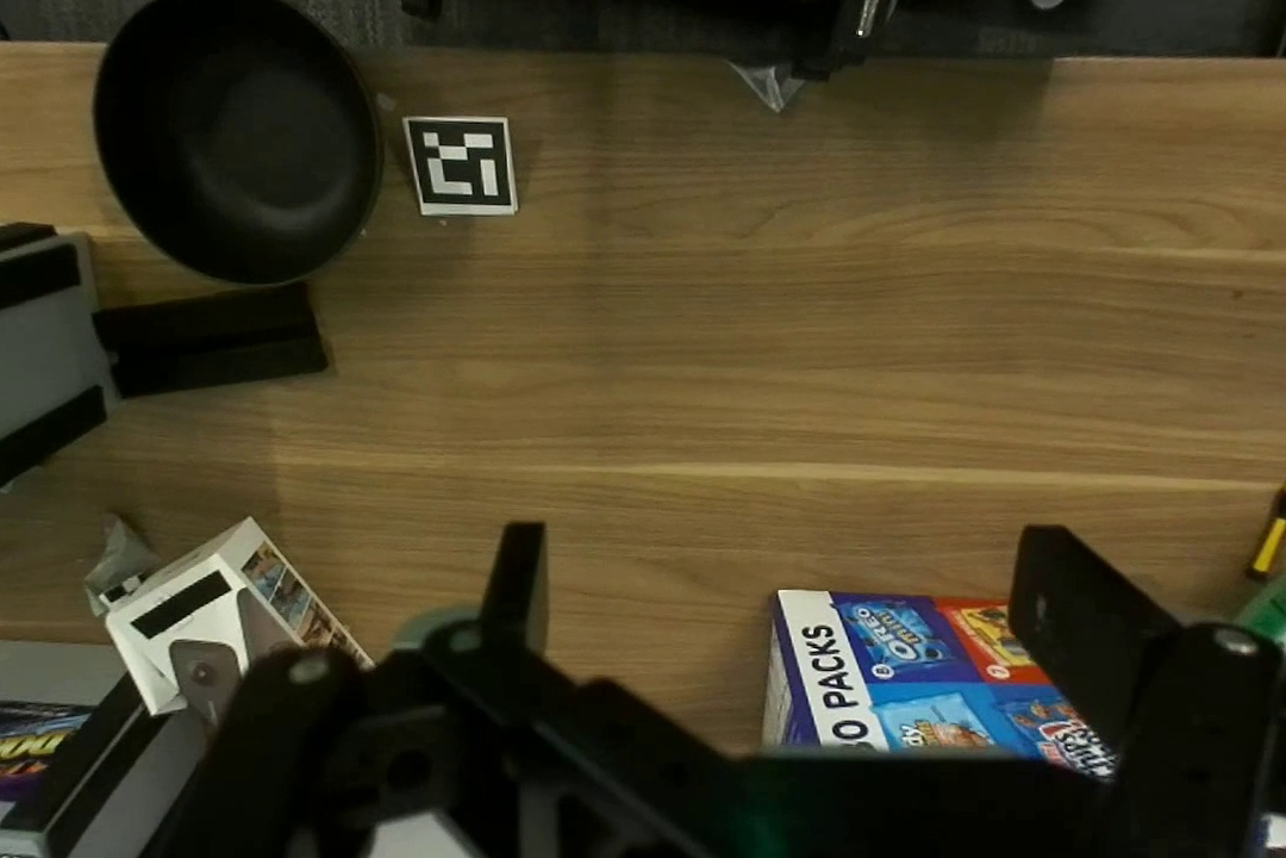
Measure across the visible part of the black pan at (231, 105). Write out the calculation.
Actual size ≈ 16.7 cm
Edges: (97, 142), (381, 142)
Size in the image = 381 − 97 = 284 px
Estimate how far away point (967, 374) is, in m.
0.628
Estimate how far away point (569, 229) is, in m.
0.603
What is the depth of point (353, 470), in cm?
68.0
